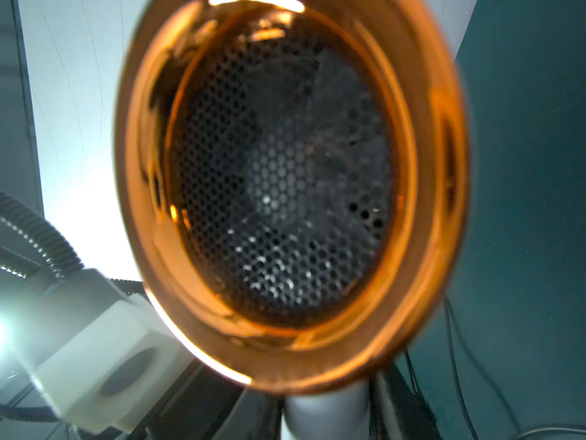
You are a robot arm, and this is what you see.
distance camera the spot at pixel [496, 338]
22.9 cm.
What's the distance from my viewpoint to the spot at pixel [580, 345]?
15.9 cm.
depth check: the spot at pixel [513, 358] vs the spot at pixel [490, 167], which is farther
The spot at pixel [490, 167].
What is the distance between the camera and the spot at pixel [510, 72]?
30.3 cm.
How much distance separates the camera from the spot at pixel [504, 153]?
27.7 cm.
